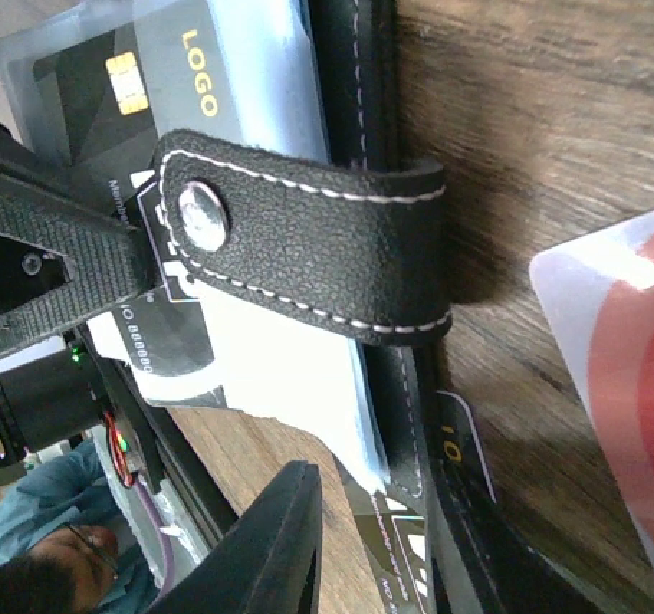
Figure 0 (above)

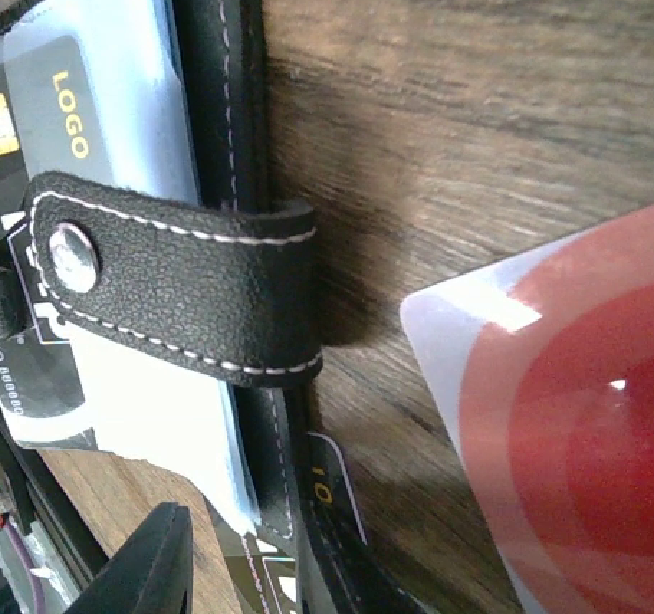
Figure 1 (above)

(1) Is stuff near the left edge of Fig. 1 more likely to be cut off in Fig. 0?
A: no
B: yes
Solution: A
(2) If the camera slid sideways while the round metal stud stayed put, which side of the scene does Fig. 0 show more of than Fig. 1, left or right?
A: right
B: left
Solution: B
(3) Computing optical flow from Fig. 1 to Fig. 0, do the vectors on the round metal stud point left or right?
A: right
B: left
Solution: A
